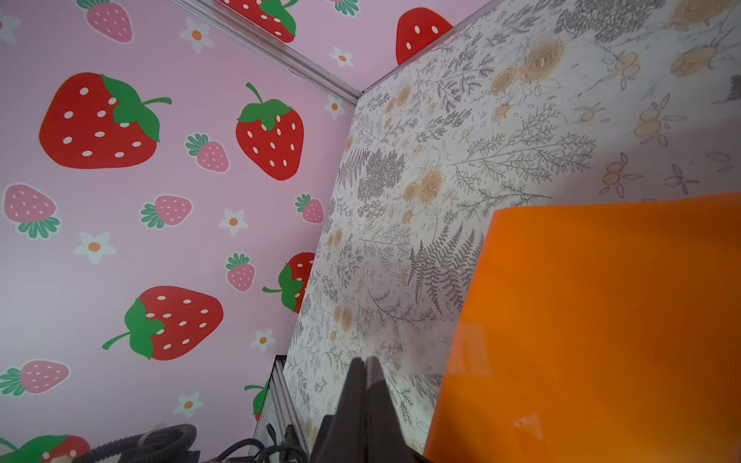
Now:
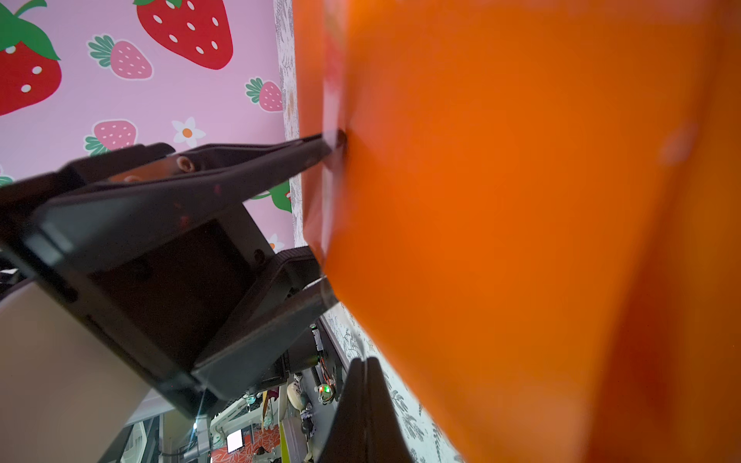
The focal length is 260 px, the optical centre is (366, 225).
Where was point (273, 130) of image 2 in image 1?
[304, 238]
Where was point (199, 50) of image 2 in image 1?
[271, 163]
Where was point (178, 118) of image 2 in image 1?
[231, 208]
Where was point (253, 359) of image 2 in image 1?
out of view
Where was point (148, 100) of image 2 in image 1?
[213, 188]
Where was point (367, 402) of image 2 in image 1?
on the gripper
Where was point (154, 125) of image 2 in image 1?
[208, 209]
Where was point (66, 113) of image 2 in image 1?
[141, 181]
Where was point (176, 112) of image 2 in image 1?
[232, 203]
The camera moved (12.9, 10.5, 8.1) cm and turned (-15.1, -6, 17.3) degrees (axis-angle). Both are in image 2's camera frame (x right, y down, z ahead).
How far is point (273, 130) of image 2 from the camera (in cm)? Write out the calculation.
In image 1: (304, 238)
Lens distortion: small
Without the rotation = (304, 238) rotated by (15.1, 6, -17.3) degrees = (328, 184)
Shift in x = 328 - 273 = 55 px
Pixels from centre = 328 - 366 = -38 px
Depth = (focal length * move right - pixels from centre * move ahead) / shift = (260 * 12.9 - (-38) * 8.1) / 55 = (3354 - (-307.8)) / 55 = 3661.8 / 55 = 66.6 cm
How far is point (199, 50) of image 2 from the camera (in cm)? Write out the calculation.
In image 1: (271, 163)
Lens distortion: small, but non-square pixels can throw off triangulation
Estimated depth ~ 57.0 cm
